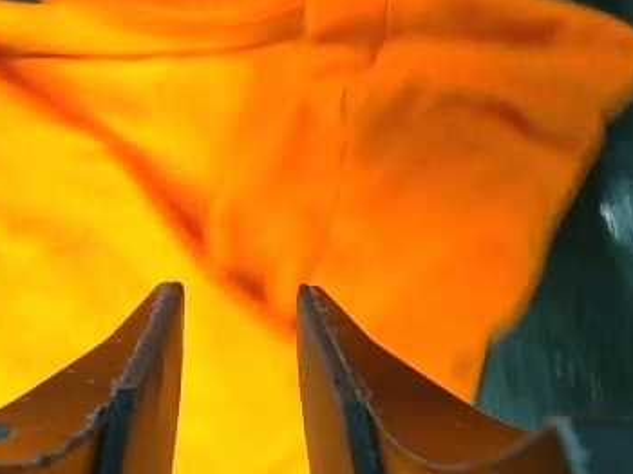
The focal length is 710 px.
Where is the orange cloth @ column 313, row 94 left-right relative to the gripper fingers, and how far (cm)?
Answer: Right 1.8 cm
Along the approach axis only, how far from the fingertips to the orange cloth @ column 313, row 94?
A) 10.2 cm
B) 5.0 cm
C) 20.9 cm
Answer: B
